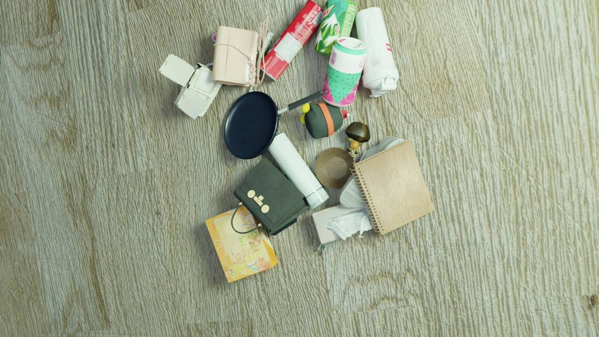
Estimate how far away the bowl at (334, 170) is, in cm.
120.2
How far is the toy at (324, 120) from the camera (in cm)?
117.5
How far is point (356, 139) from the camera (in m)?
1.14
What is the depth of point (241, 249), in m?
1.21
